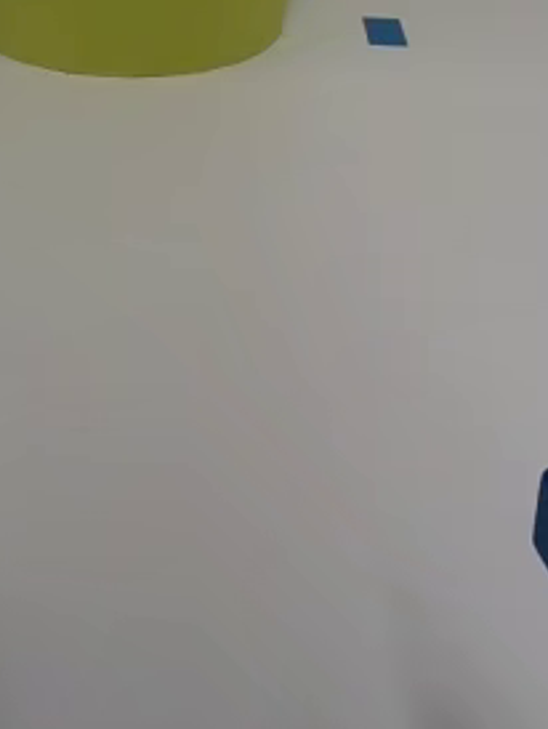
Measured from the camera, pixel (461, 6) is 54.7 cm away.
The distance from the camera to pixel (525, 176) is 39.7 cm.
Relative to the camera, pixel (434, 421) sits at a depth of 28.4 cm.
